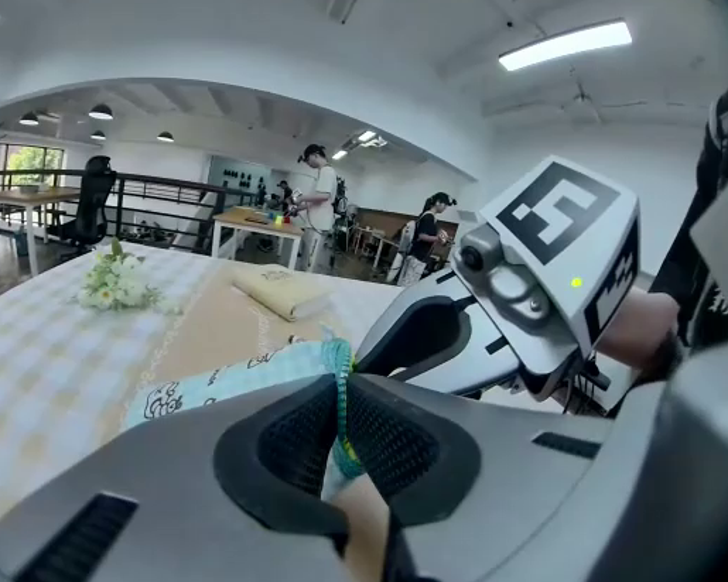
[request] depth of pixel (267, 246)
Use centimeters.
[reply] Close to 375.0 cm.
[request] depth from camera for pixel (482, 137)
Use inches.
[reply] Approximately 118.2 in.
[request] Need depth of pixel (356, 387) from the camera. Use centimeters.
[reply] Roughly 10.0 cm.
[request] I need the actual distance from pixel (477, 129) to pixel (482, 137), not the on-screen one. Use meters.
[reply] 0.193 m or so.
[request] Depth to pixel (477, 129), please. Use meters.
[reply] The camera is 2.899 m from pixel (477, 129).
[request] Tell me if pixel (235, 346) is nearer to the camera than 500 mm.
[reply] Yes
